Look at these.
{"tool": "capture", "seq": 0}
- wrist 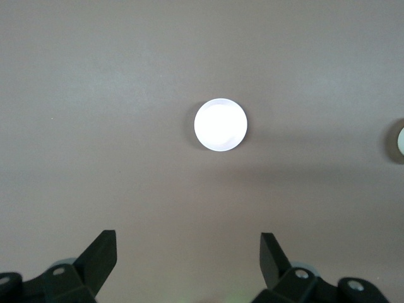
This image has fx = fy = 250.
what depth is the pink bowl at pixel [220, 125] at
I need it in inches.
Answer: It's about 23.4 in away.
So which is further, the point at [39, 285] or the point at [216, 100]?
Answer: The point at [216, 100] sits farther back.
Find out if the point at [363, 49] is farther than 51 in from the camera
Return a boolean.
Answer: false
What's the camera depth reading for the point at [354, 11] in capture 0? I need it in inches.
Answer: 21.7 in, roughly.
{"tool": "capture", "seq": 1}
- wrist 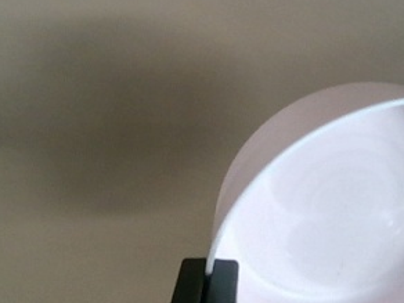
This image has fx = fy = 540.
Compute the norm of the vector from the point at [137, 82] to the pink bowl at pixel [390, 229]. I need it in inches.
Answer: approx 6.3 in
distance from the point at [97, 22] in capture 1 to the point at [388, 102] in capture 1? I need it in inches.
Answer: 7.3 in or so.
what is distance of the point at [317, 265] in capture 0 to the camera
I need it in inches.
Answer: 26.0 in or so.
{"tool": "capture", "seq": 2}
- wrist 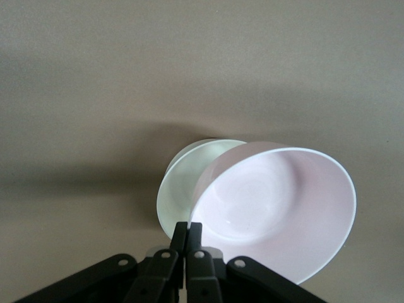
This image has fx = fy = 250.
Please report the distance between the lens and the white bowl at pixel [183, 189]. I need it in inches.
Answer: The camera is 9.9 in from the white bowl at pixel [183, 189].
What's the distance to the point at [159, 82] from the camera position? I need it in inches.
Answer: It's roughly 8.6 in from the lens.
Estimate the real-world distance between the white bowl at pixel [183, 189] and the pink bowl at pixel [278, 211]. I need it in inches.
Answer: About 3.7 in, straight-line.
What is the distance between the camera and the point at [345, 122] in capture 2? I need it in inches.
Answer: Approximately 11.2 in.
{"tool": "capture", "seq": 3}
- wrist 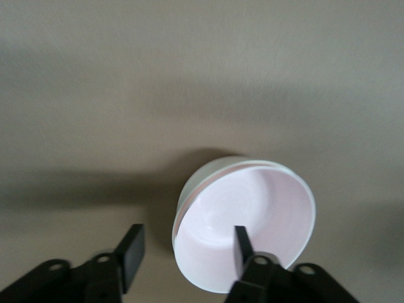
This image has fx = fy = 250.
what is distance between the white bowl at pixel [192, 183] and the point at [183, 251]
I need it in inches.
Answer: Somewhere around 2.2 in.
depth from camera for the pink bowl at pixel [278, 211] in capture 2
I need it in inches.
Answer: Its depth is about 8.2 in.
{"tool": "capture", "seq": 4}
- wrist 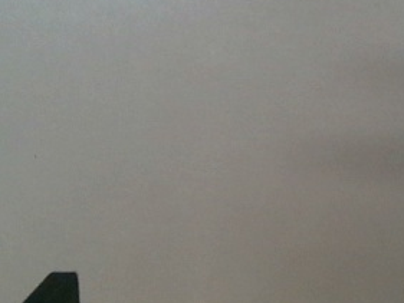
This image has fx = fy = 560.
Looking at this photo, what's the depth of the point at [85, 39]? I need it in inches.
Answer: The depth is 23.3 in.
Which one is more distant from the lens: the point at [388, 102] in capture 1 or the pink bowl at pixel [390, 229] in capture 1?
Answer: the pink bowl at pixel [390, 229] in capture 1
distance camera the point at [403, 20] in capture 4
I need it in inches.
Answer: Close to 21.2 in.
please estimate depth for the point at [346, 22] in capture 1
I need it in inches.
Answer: I'd say 11.9 in.
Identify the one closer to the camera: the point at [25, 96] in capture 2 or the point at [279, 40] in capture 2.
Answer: The point at [25, 96] in capture 2 is in front.
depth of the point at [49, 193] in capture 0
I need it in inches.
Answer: The point at [49, 193] in capture 0 sits about 24.5 in away.
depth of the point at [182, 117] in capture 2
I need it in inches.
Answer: The camera is 9.2 in from the point at [182, 117] in capture 2.
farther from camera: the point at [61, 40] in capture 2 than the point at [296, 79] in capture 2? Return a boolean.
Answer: false
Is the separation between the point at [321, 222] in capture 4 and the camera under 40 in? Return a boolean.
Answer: true
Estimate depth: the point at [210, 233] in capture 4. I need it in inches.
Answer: The camera is 24.7 in from the point at [210, 233] in capture 4.
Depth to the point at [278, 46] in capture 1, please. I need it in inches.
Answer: Roughly 11.9 in from the viewpoint.
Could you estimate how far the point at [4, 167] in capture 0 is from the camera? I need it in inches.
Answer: Depth: 24.0 in.
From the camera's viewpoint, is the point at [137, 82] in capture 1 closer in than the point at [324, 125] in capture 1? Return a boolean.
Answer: false
